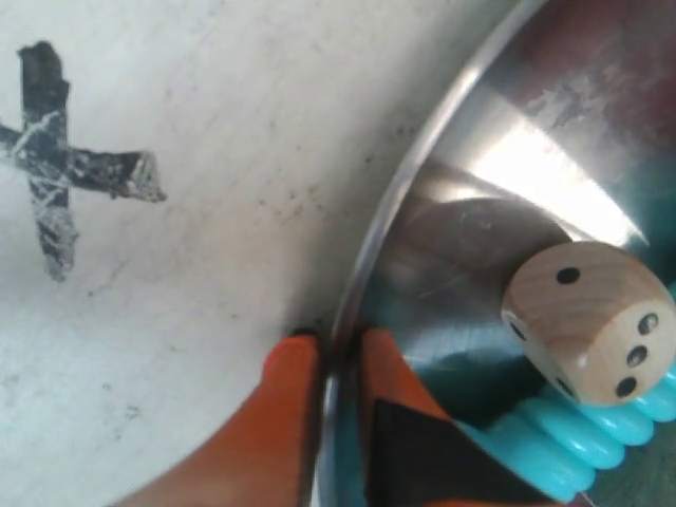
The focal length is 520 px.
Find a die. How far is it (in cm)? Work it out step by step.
Position in the image: (590, 322)
Edge pixels: (541, 372), (646, 267)
Size in the image = √((646 - 541)² + (372 - 267)²) = 148 px
True size ≈ 3.1 cm
Depth = focal length · true size / size in the image = 520 · 3.1 / 148 = 10.9 cm
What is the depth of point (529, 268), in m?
0.12
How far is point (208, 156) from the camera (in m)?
0.10
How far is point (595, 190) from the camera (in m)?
0.12
